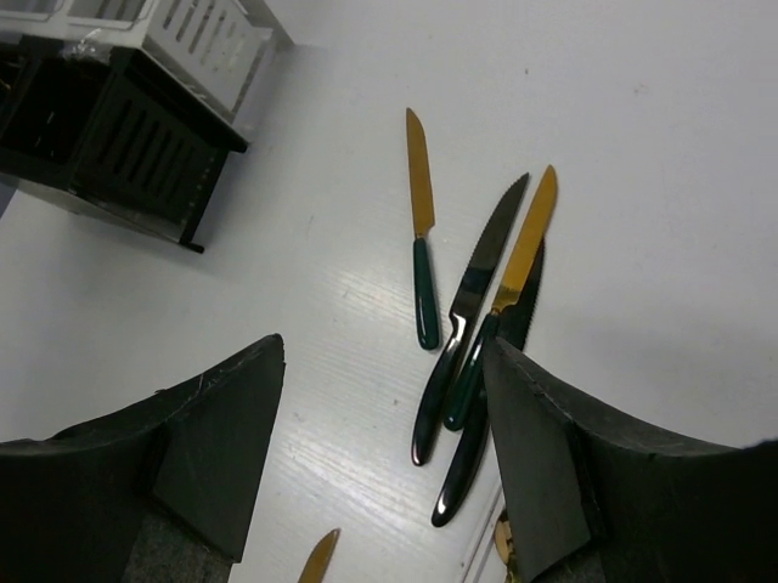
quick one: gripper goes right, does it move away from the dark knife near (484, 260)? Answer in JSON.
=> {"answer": false}
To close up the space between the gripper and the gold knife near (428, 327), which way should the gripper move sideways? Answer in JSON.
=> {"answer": "right"}
